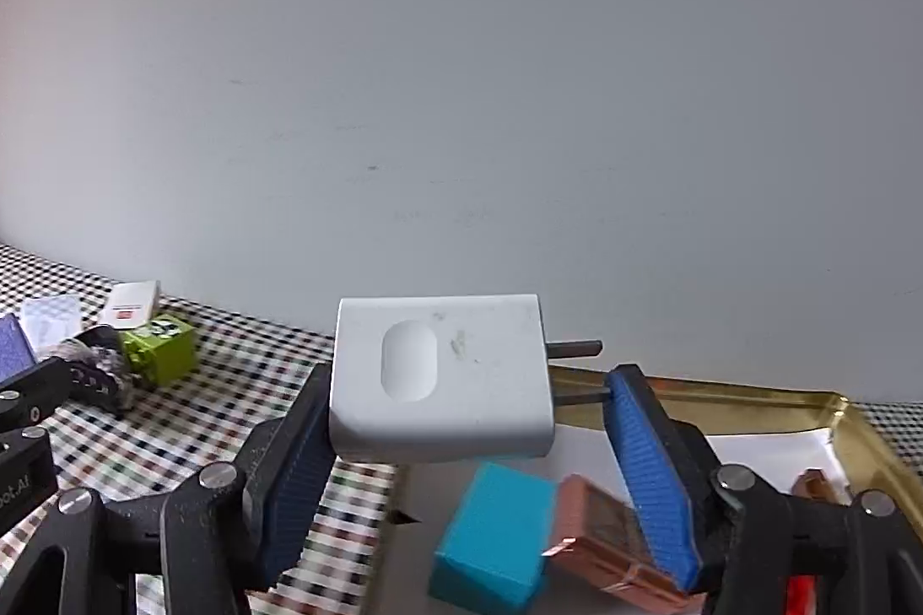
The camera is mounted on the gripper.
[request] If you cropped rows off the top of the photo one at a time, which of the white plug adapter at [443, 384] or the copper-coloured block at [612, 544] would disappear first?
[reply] the white plug adapter
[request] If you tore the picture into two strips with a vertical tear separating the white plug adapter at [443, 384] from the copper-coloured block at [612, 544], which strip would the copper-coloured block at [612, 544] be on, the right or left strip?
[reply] right
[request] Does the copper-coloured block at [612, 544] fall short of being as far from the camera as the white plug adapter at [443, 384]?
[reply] no
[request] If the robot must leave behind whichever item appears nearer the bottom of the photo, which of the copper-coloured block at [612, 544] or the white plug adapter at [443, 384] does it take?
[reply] the white plug adapter
